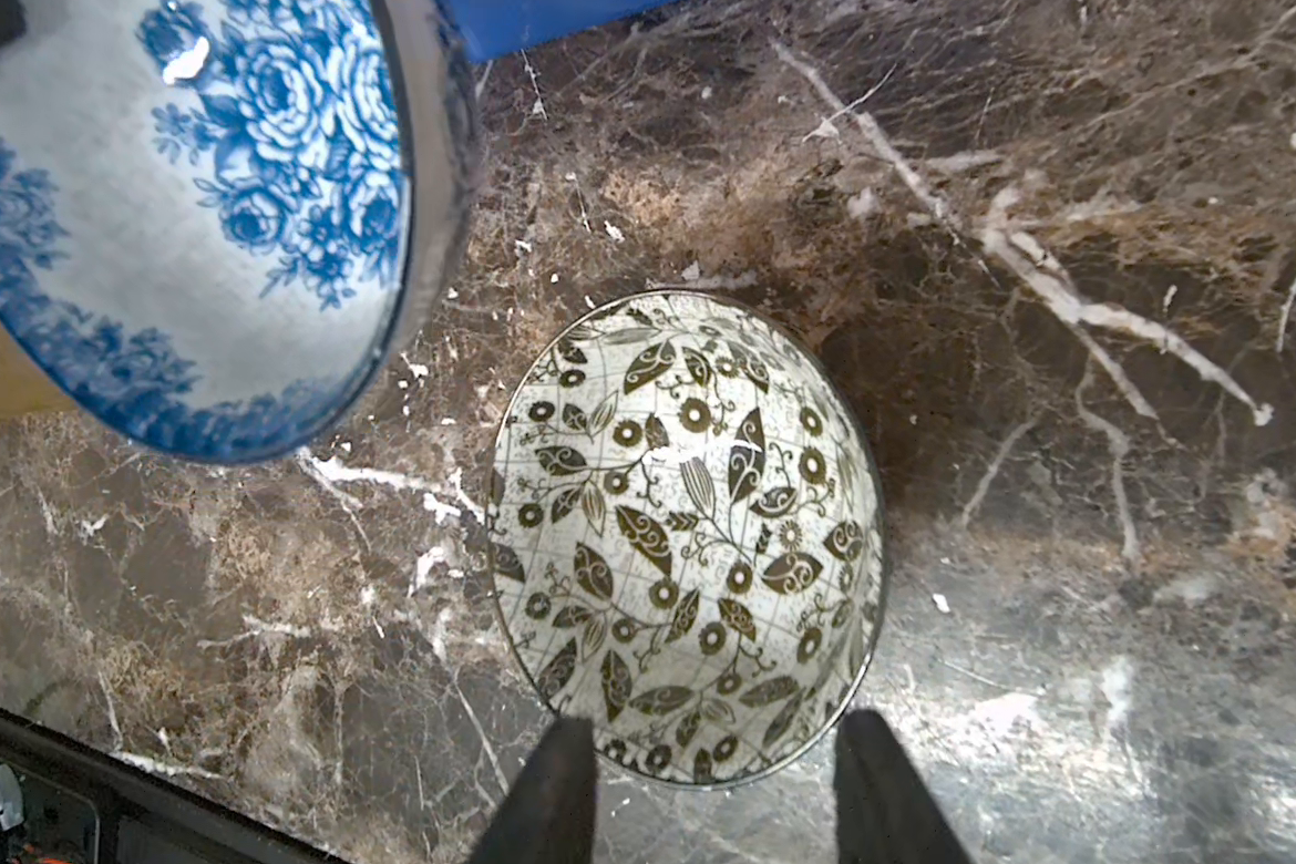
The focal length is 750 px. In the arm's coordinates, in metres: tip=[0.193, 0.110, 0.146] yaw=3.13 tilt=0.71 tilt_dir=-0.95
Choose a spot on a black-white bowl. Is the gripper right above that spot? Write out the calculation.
Black-white bowl: at (685, 533)
Spot straight below the gripper: (925, 555)
Gap right in the picture ≈ -0.074 m
Gap up in the picture ≈ 0.002 m
Picture right, in the arm's axes = (cos(yaw), sin(yaw)) = (cos(3.13), sin(3.13)) = (-1.000, 0.012)
Picture up, in the arm's axes = (-sin(yaw), cos(yaw)) = (-0.012, -1.000)
Move = gap right × picture right + gap up × picture up = -0.074 × (-1.000, 0.012) + 0.002 × (-0.012, -1.000) = (0.074, -0.003) m
Goal = tip + move = (0.193, 0.110) + (0.074, -0.003) = (0.267, 0.107) m
Distance to move = √(0.074² + (-0.003)²) = 0.074 m
Lined up (within 0.02 m)? 0.074 ≥ 0.02, so no
